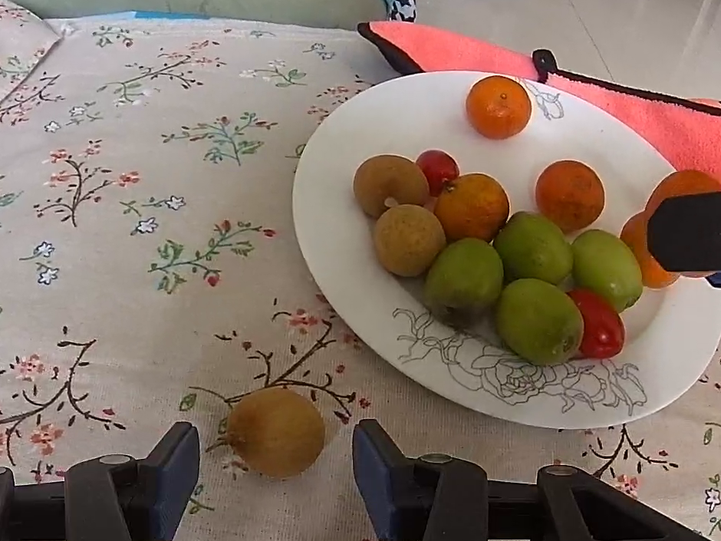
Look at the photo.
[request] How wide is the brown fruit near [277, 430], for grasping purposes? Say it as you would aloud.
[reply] Three centimetres.
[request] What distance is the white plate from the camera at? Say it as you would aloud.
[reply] Twenty-seven centimetres.
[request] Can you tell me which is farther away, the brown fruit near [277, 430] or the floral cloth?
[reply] The floral cloth.
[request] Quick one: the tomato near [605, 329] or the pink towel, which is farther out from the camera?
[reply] The pink towel.
